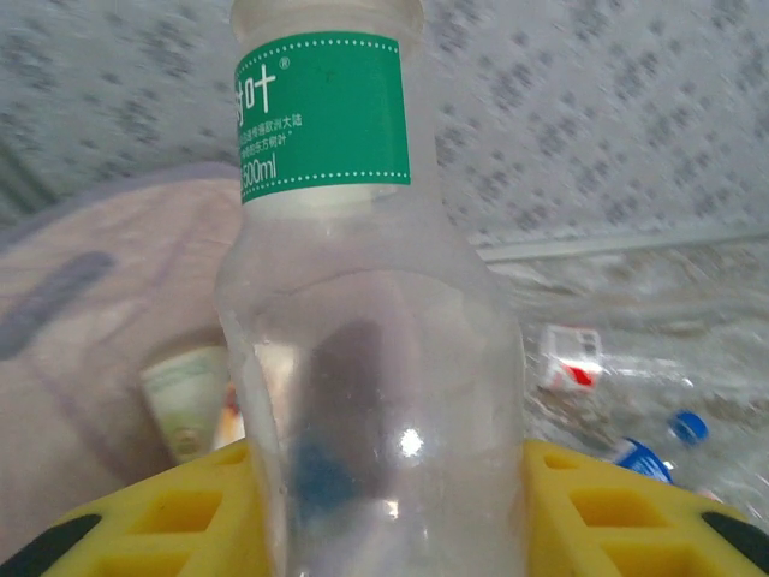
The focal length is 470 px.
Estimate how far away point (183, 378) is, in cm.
36.3
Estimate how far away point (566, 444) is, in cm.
48.5
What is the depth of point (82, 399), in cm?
33.4
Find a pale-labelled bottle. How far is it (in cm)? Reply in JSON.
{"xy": [186, 403], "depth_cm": 36.1}
